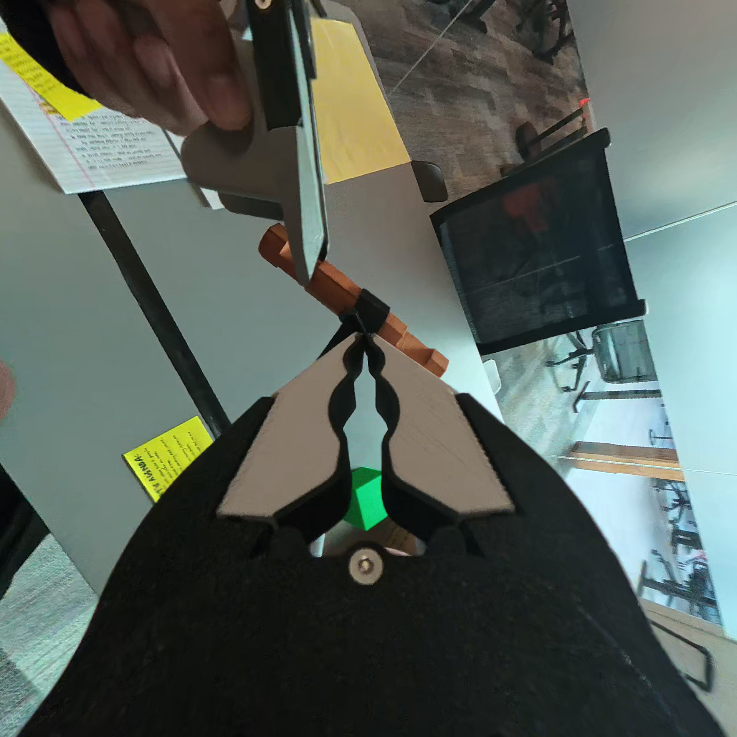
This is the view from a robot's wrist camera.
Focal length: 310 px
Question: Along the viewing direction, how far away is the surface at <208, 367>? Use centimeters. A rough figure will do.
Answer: 38 centimeters

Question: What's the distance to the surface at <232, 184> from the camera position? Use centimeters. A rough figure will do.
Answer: 14 centimeters

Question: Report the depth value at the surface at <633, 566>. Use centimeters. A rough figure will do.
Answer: 355 centimeters

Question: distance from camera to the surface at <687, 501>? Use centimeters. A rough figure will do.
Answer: 483 centimeters

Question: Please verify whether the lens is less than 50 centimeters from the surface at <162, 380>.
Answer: yes

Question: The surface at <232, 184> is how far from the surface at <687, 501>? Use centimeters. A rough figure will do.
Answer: 721 centimeters

